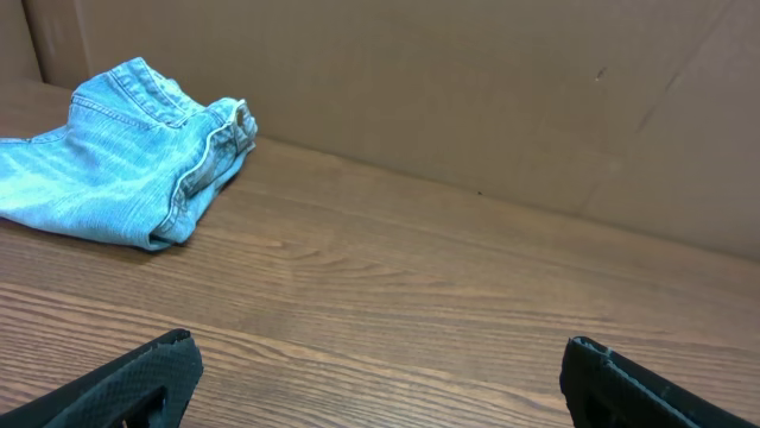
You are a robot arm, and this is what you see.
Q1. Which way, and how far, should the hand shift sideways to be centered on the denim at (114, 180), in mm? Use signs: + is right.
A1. -253

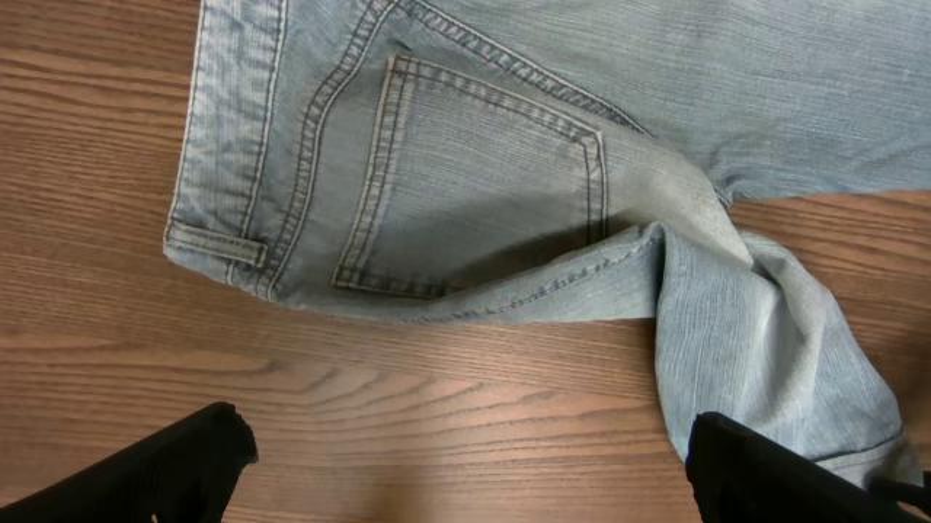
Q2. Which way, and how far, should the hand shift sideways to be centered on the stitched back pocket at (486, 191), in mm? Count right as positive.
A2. 11

